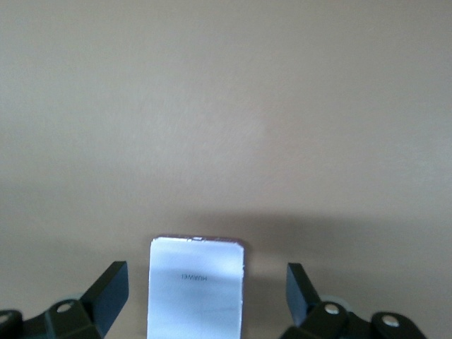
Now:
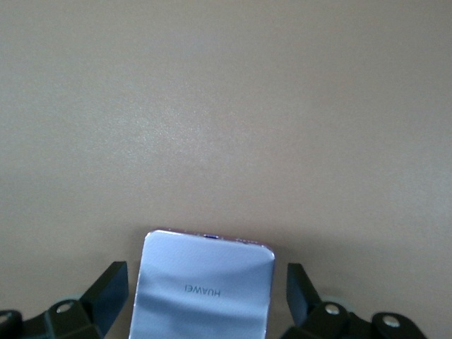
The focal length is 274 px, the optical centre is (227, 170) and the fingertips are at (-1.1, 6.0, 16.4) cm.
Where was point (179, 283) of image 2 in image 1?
[178, 273]
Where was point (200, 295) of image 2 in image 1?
[192, 280]
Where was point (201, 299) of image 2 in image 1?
[194, 284]
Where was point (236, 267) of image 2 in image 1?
[216, 259]
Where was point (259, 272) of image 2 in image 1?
[233, 262]
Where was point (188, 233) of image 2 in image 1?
[181, 237]
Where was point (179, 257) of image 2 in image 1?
[175, 255]
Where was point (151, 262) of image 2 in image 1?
[157, 259]
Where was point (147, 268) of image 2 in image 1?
[155, 263]
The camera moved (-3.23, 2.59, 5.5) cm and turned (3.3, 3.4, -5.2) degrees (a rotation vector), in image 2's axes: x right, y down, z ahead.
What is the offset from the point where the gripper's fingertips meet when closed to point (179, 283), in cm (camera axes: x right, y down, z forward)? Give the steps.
In image 1: (178, 273)
Lens distortion: small
With the camera's turn undone = (178, 273) rotated by (-3.3, -3.4, 5.2) degrees = (149, 287)
Shift in x = 149 - 179 = -30 px
Pixels from centre = 149 - 227 = -78 px
Depth = (focal length × move right - pixels from centre × move ahead) / shift = (274 × (-3.23) - (-78) × 5.5) / (-30) = (-885.02 - (-429)) / (-30) = -456.02 / (-30) = 15.2 cm
Right of the camera = (x - centre x) × depth / focal length = (179 - 227) × 15.2 / 274 = -2.7 cm
Down from the camera = (y - centre y) × depth / focal length = (283 - 170) × 15.2 / 274 = 6.3 cm
Offset = (right, down, depth) - fingertips = (-2.7, 6.3, 15.2) - (-1.1, 6.0, 16.4) = (-1.6, 0.3, -1.2) cm
Would the fingertips close on that exact spot? yes
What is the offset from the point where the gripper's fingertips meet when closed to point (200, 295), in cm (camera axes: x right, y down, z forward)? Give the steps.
In image 1: (192, 280)
Lens distortion: small
With the camera's turn undone = (192, 280) rotated by (-3.3, -3.4, 5.2) degrees = (163, 296)
Shift in x = 163 - 200 = -37 px
Pixels from centre = 163 - 227 = -64 px
Depth = (focal length × move right - pixels from centre × move ahead) / shift = (274 × (-3.23) - (-64) × 5.5) / (-37) = (-885.02 - (-352)) / (-37) = -533.02 / (-37) = 14.4 cm
Right of the camera = (x - centre x) × depth / focal length = (200 - 227) × 14.4 / 274 = -1.4 cm
Down from the camera = (y - centre y) × depth / focal length = (295 - 170) × 14.4 / 274 = 6.6 cm
Offset = (right, down, depth) - fingertips = (-1.4, 6.6, 14.4) - (-1.1, 6.0, 16.4) = (-0.3, 0.6, -2.0) cm
Would the fingertips close on that exact spot? yes
